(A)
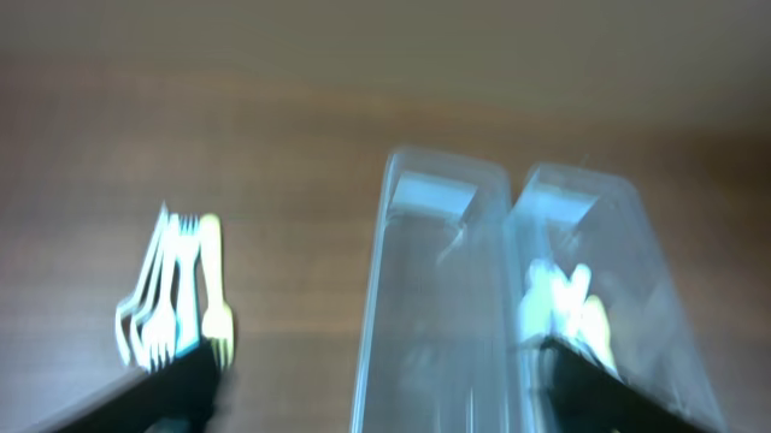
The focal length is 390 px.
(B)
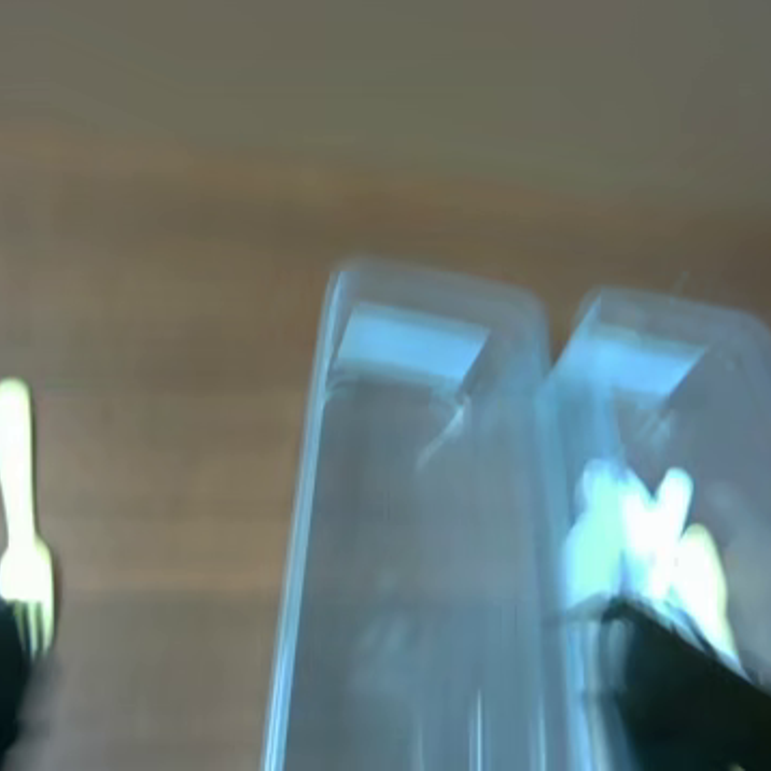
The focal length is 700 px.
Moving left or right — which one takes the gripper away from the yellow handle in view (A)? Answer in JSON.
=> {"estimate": "right"}
